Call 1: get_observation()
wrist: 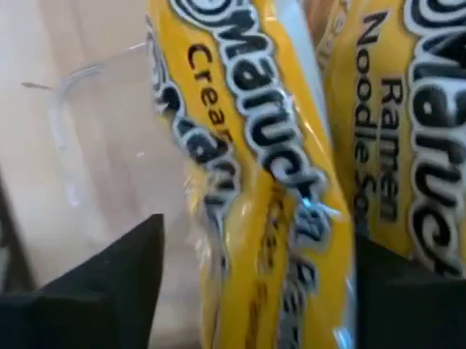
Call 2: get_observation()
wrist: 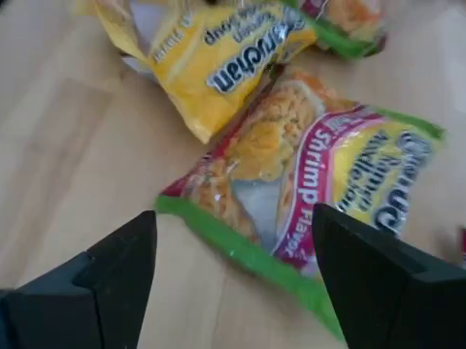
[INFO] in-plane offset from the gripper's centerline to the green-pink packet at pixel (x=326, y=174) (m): right by 0.050 and up by 0.004
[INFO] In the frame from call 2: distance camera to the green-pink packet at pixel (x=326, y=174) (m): 0.149
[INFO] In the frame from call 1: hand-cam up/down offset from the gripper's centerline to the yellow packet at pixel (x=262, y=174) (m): up by 0.031
